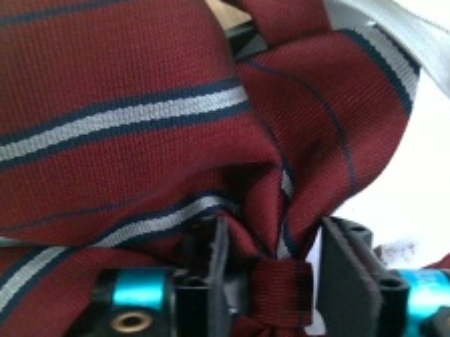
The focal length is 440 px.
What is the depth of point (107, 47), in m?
0.071
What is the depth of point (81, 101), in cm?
7.3
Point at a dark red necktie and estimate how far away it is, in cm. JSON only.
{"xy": [93, 135], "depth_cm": 6.9}
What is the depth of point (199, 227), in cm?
9.0
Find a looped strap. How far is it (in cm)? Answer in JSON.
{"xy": [282, 277], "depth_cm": 8.4}
